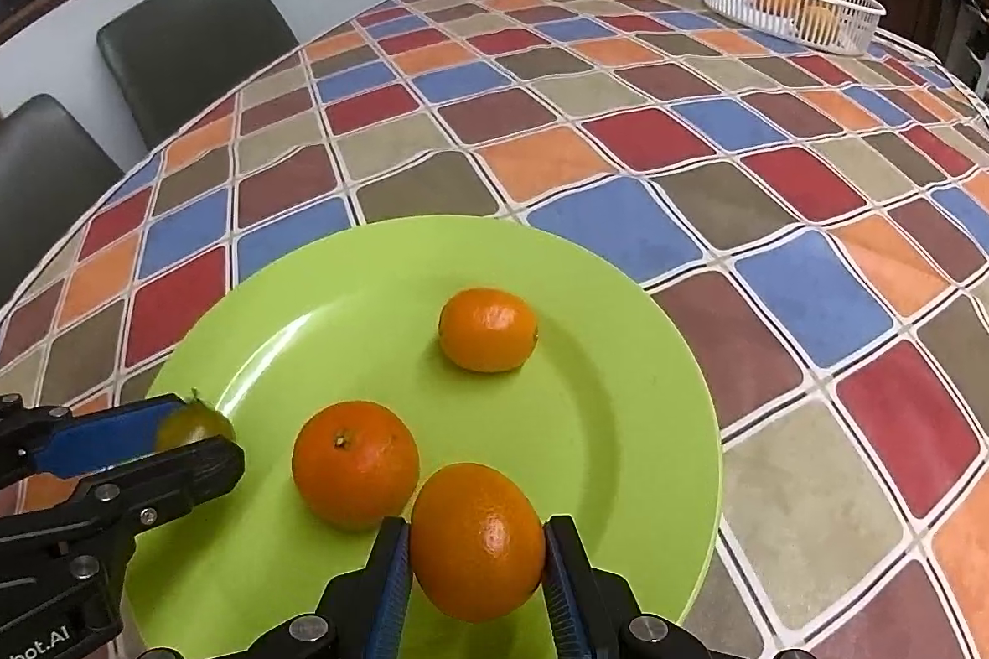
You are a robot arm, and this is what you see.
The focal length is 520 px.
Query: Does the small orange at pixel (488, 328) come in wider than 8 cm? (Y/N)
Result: N
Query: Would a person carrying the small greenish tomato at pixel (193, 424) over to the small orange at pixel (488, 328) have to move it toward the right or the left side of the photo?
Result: right
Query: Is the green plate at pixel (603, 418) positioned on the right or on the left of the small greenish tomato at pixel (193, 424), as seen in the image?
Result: right
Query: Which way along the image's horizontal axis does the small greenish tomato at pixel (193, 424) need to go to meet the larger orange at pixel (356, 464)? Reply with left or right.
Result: right
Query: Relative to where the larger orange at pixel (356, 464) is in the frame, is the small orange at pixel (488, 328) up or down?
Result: up
